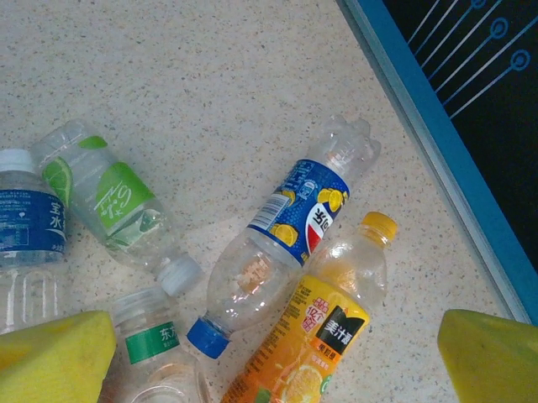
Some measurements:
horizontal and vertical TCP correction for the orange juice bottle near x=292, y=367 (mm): 13 to the right; 128 down
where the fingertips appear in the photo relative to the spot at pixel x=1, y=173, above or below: below
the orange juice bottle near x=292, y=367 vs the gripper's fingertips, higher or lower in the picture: lower
